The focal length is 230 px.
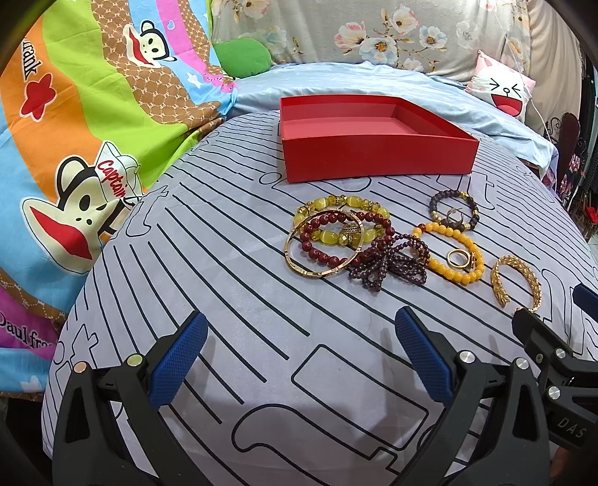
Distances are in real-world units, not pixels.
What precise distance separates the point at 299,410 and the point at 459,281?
0.455ft

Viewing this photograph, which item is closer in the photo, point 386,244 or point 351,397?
point 351,397

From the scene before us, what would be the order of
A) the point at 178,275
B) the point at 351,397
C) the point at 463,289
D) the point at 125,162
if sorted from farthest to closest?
the point at 125,162 → the point at 178,275 → the point at 463,289 → the point at 351,397

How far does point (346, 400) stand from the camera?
99 mm

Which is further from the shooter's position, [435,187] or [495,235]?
[435,187]

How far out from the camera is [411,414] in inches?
3.41

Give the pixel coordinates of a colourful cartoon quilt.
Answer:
(74, 131)

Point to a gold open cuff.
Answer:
(518,279)

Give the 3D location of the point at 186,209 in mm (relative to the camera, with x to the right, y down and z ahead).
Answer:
(-120, -36, 222)

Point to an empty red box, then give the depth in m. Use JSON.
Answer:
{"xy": [378, 159], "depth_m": 0.220}

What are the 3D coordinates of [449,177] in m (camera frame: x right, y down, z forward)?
(0.186, -0.081, 0.231)

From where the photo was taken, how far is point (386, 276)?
5.94 inches

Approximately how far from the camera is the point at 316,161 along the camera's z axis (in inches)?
8.59

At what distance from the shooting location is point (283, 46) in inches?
36.65

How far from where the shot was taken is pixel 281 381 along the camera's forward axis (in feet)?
0.359

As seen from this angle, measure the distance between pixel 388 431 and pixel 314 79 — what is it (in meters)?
0.830

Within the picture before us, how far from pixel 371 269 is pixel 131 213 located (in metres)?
0.278

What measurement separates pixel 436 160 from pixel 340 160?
115 mm

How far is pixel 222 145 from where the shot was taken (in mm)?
336

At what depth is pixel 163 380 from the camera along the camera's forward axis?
0.063 meters
